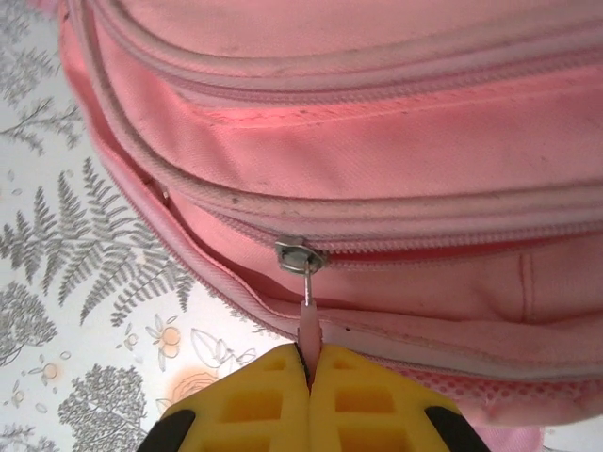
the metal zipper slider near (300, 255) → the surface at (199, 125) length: 50 mm
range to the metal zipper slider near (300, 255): 105 mm
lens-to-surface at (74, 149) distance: 231 mm
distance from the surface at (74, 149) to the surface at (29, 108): 45 mm
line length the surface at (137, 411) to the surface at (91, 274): 85 mm
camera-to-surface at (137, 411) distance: 211 mm
